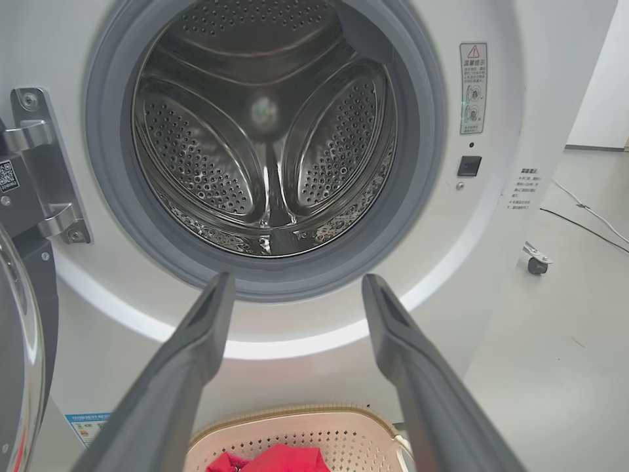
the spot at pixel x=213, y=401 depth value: 40.3 centimeters
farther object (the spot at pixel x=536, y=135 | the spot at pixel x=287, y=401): the spot at pixel x=287, y=401
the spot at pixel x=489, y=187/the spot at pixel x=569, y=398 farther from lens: the spot at pixel x=569, y=398
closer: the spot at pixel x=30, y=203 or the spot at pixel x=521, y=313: the spot at pixel x=30, y=203
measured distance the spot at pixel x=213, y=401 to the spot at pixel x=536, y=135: 47.0 centimeters
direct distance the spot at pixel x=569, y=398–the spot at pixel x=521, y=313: 28.9 centimeters
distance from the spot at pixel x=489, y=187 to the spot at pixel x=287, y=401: 35.8 centimeters
